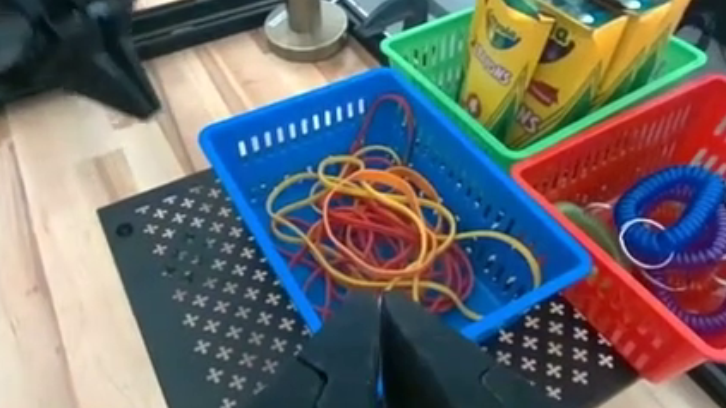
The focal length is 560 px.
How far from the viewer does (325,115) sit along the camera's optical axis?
299mm

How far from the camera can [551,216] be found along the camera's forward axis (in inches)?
9.35

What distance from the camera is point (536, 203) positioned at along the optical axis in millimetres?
242

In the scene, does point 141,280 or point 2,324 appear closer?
point 141,280

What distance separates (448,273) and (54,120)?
0.476m

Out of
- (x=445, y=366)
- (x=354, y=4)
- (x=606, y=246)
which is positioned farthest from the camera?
(x=354, y=4)

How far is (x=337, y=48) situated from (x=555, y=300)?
447 millimetres

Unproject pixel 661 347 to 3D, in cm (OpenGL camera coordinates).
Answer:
(11.8, -5.7, -22.4)

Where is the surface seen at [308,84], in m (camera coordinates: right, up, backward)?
(-0.061, 0.130, -0.608)

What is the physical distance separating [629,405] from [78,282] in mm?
419

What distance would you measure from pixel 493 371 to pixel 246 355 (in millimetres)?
200

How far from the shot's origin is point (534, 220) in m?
0.241

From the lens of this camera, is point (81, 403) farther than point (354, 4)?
No

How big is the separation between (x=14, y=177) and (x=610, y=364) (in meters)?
0.512

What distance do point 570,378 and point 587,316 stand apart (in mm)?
31

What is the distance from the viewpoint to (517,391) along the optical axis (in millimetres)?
66

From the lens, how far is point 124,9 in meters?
0.398

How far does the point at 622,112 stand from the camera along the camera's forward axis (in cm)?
29.0

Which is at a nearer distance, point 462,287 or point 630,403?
point 462,287

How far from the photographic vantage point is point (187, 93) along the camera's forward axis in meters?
0.592

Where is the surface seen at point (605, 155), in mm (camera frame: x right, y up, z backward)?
(124, 25, -293)

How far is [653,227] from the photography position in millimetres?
260

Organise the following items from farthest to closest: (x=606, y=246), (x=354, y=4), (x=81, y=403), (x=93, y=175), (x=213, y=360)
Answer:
(x=354, y=4) > (x=93, y=175) > (x=81, y=403) > (x=606, y=246) > (x=213, y=360)
